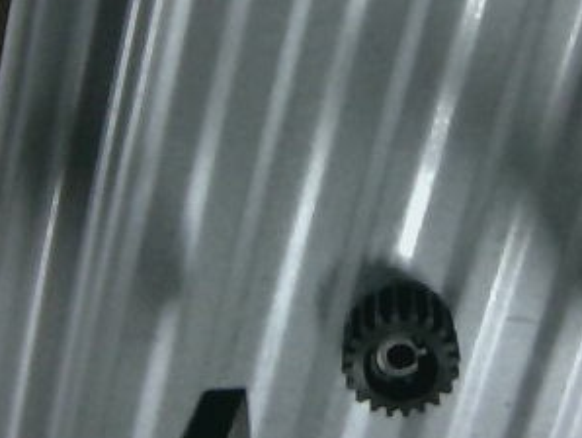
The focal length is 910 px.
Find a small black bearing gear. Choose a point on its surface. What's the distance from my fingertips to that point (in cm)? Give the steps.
Where the fingertips would meet: at (473, 419), depth ≈ 16.0 cm
Small black bearing gear: at (399, 345), depth ≈ 16.8 cm
Ahead = object depth - fingertip depth = 16.8 - 16.0 = 0.8 cm
Right of the fingertips ≈ -1.3 cm
Down from the fingertips ≈ -1.1 cm
Distance = √(ahead² + right² + down²) = √(0.8² + (-1.3)² + (-1.1)²) = 1.9 cm
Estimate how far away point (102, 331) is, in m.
0.174
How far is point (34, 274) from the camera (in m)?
0.172
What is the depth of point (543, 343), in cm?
17.6
